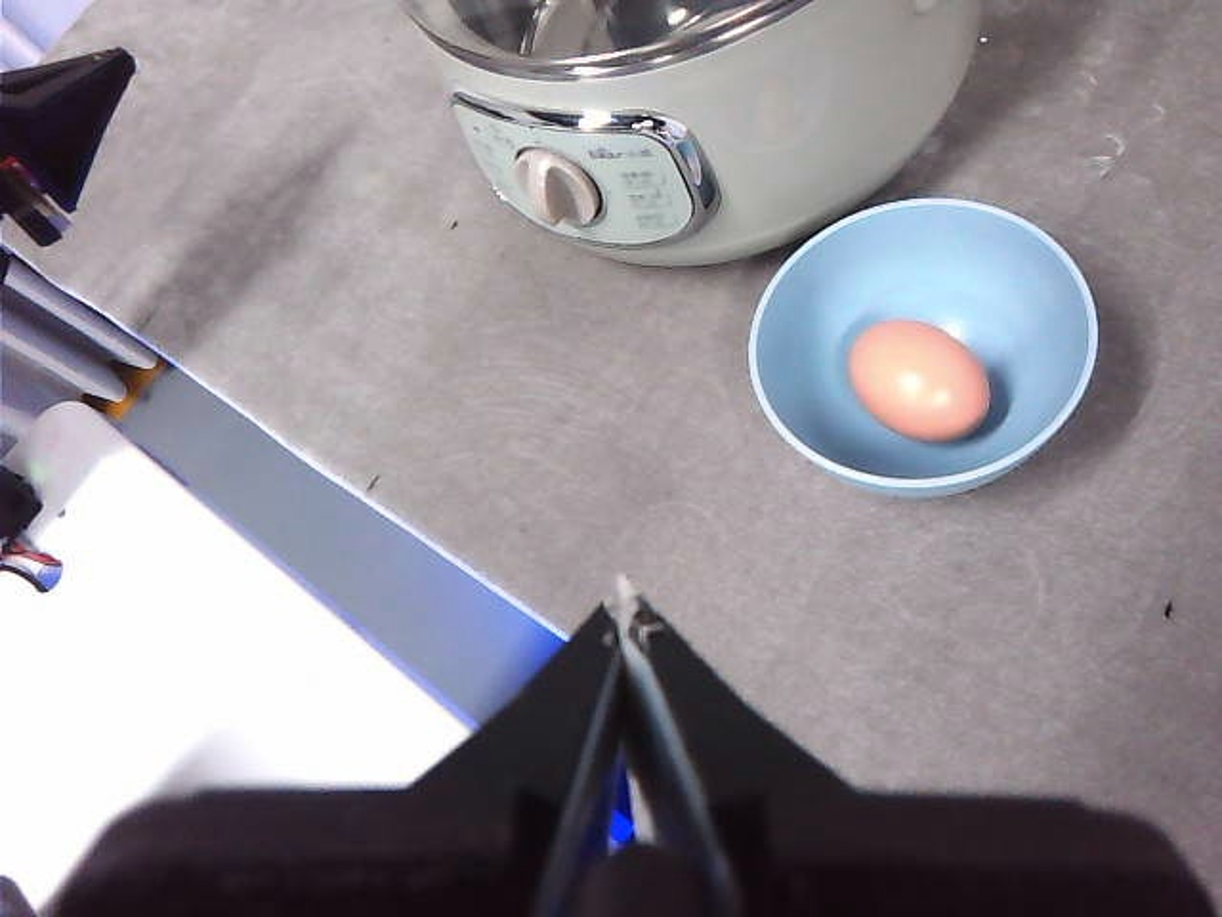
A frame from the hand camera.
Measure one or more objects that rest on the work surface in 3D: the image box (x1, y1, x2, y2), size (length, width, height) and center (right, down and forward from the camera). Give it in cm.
- blue bowl: [750, 199, 1098, 497], [11.6, 11.5, 5.6], [12.2, -3.7, 34.1] cm

